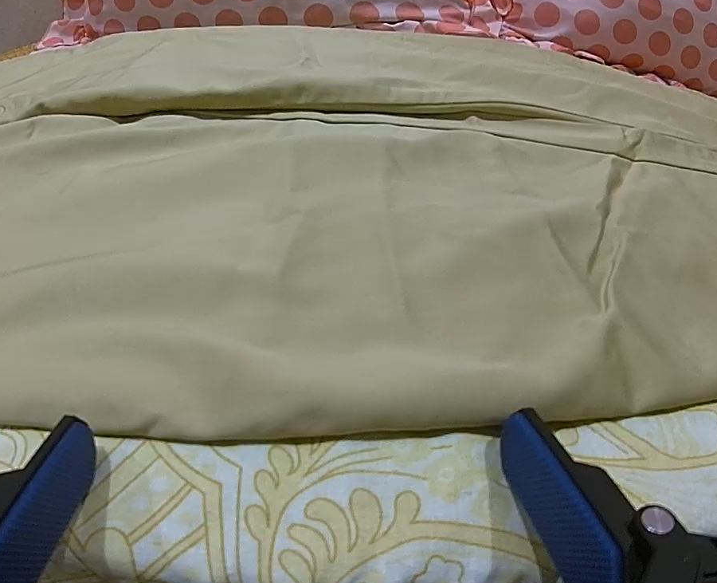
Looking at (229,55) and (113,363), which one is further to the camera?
(229,55)

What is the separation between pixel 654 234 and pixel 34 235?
26.2cm

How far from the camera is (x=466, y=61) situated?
0.342 meters

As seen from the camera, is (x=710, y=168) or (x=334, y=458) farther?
(x=710, y=168)

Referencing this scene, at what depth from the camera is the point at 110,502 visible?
0.095 meters

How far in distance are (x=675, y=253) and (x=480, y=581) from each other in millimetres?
167

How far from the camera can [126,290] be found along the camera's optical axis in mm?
141

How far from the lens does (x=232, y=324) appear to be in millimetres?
135

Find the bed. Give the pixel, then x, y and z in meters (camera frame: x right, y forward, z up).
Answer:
(268,521), at (-0.018, 0.097, -0.050)

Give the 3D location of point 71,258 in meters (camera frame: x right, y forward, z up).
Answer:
(-0.099, 0.149, 0.011)

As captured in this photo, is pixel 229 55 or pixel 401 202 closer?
pixel 401 202

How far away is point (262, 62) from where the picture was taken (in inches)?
11.69

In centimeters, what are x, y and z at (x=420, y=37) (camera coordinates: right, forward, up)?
(5.9, 38.5, 21.9)

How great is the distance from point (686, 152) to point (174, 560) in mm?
348

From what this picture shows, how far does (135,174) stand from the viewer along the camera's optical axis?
194 millimetres

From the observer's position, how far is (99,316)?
0.433ft

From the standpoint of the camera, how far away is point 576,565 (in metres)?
0.074

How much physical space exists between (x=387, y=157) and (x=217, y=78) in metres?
0.126
